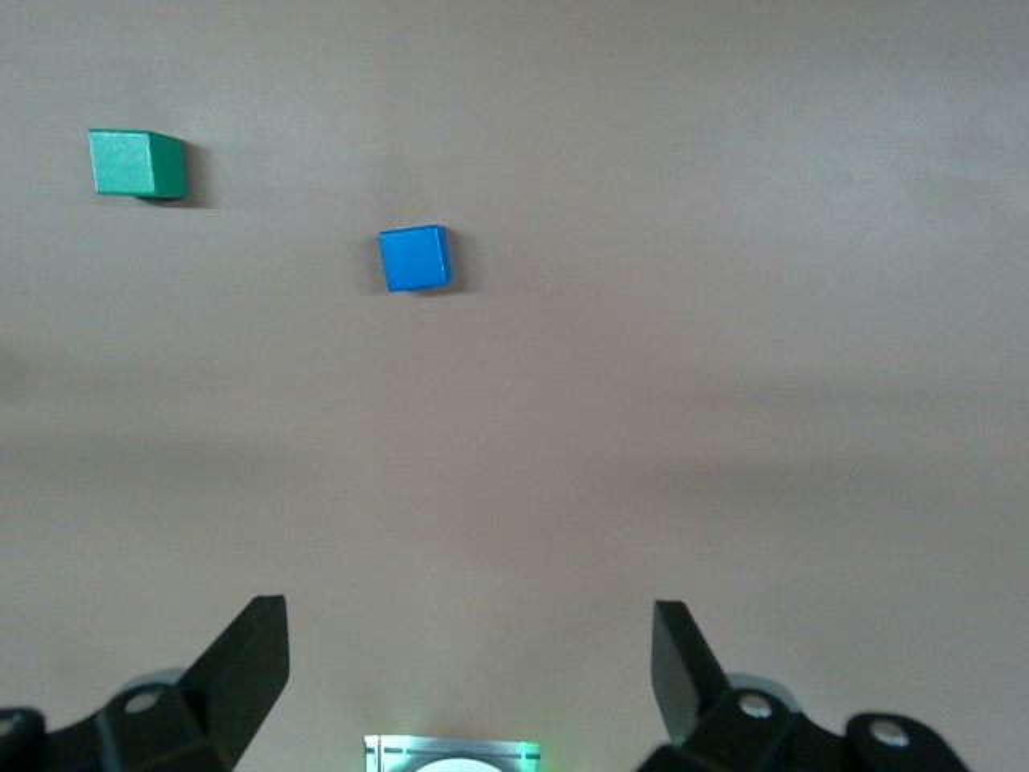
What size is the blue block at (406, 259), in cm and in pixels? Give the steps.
Real span ≈ 5.3 cm
Opposite edges: (384, 263), (447, 253)
Apparent span = sqrt((447 - 384)^2 + (263 - 253)^2) = 64 px
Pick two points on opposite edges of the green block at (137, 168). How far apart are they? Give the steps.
Real span ≈ 4.9 cm
Opposite edges: (137, 131), (137, 195)
Apparent span = 195 - 131 = 64 px
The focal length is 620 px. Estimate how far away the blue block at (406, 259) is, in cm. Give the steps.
Depth = focal length * real span / apparent span = 620 * 5.3 / 64 = 51.3 cm
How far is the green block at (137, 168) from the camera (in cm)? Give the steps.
Depth = focal length * real span / apparent span = 620 * 4.9 / 64 = 47.5 cm
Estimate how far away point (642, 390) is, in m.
0.589
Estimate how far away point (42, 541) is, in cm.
62.9
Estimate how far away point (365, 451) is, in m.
0.605
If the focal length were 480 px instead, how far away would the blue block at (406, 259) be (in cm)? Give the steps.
Depth = focal length * real span / apparent span = 480 * 5.3 / 64 = 39.8 cm
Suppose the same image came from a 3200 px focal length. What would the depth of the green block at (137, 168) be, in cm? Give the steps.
Depth = focal length * real span / apparent span = 3200 * 4.9 / 64 = 245.0 cm
